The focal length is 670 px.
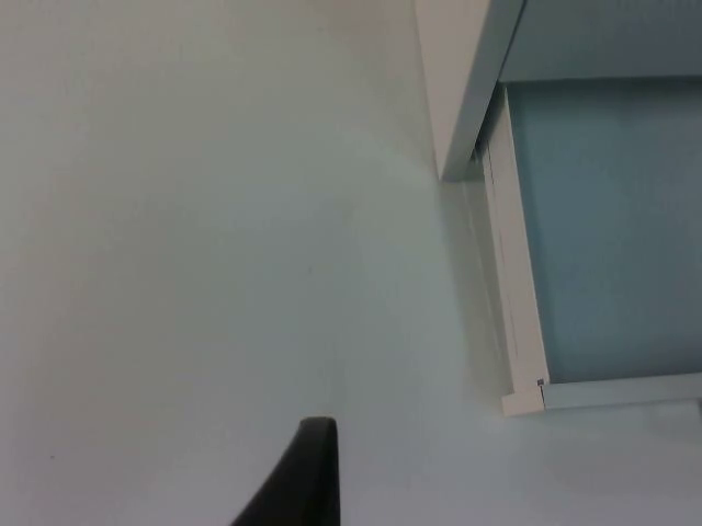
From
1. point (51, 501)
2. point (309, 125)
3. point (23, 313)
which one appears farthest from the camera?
point (309, 125)

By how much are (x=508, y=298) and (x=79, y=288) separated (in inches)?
10.20

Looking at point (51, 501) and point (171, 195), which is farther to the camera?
point (171, 195)

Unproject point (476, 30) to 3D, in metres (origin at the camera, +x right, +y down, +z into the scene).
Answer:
(0.057, -0.116, 0.319)

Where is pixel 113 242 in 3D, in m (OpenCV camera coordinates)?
(-0.150, -0.020, 0.421)

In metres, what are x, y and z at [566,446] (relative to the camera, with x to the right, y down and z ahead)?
(0.117, 0.096, 0.377)

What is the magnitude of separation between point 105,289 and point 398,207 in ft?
0.62

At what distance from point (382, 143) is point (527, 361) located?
0.576ft

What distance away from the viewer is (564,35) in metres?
0.32

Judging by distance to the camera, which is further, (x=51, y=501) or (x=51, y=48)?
(x=51, y=48)

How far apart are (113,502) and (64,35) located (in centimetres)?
32.7

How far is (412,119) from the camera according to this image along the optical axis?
1.517ft

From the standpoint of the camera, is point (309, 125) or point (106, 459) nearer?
point (106, 459)

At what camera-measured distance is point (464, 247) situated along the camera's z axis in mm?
425

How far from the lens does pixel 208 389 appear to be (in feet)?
1.26

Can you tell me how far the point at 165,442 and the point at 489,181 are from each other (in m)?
0.25

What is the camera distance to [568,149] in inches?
17.37

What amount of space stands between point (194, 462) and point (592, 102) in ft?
1.12

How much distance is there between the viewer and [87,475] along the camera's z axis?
1.200 ft

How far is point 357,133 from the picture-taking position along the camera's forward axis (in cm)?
45.7

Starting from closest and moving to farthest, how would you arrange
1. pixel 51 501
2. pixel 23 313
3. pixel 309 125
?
pixel 51 501
pixel 23 313
pixel 309 125

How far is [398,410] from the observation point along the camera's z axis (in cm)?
38.3

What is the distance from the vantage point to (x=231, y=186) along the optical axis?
439 millimetres
